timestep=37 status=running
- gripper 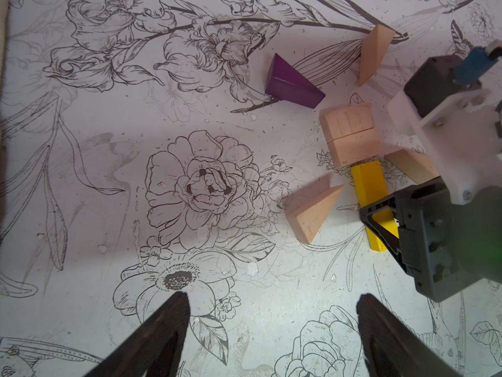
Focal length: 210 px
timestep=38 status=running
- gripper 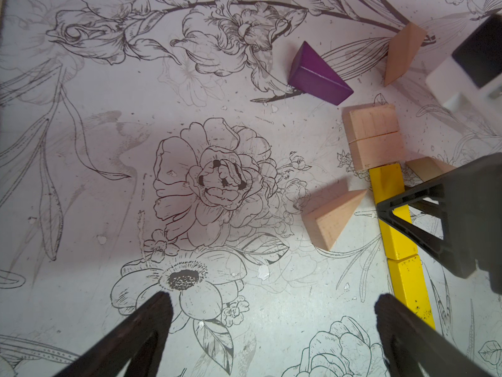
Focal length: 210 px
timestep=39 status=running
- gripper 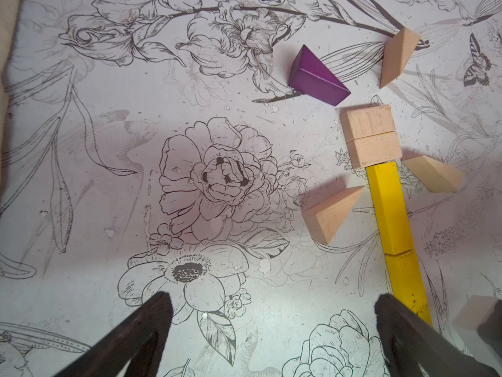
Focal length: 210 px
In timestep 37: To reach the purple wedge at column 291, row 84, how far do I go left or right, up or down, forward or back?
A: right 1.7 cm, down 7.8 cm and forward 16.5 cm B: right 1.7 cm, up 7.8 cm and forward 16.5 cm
B: right 1.7 cm, up 7.8 cm and forward 16.5 cm
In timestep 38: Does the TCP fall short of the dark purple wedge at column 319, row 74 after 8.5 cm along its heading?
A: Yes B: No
A: Yes
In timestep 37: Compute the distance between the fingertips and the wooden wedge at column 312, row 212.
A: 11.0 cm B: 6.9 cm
A: 11.0 cm
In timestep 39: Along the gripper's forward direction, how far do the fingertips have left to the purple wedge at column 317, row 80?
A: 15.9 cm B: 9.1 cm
A: 15.9 cm
